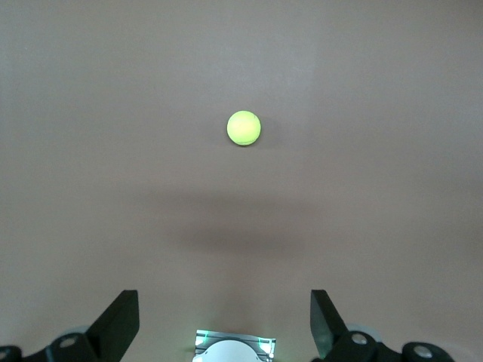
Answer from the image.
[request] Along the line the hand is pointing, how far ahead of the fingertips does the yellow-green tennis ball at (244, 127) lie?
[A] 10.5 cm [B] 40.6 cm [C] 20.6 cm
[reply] B
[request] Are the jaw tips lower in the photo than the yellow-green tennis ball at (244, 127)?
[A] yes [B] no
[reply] A
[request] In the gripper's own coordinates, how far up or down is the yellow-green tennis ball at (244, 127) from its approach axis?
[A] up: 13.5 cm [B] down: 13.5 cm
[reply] A
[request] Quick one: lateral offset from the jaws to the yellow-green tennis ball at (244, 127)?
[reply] Right: 1.0 cm
